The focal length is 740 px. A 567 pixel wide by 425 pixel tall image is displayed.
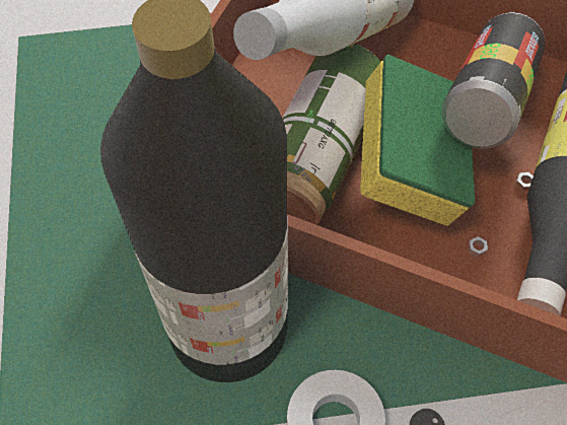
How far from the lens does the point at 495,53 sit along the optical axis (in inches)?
21.01

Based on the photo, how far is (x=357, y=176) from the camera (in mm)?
611

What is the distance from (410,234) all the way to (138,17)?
0.352 meters

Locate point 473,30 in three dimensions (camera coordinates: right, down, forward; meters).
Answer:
(0.175, -0.168, 0.686)

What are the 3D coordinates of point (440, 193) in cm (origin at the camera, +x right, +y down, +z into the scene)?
(10.8, -1.3, 51.2)

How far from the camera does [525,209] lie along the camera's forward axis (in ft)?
1.951

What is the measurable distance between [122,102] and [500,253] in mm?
356

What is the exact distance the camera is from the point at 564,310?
1.808ft

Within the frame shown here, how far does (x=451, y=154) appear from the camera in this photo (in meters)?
0.535

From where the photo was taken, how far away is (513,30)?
1.852 ft

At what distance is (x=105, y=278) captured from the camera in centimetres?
56.9

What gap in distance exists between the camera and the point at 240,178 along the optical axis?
323 millimetres

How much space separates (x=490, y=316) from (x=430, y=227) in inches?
4.39

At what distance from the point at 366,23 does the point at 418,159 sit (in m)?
0.115
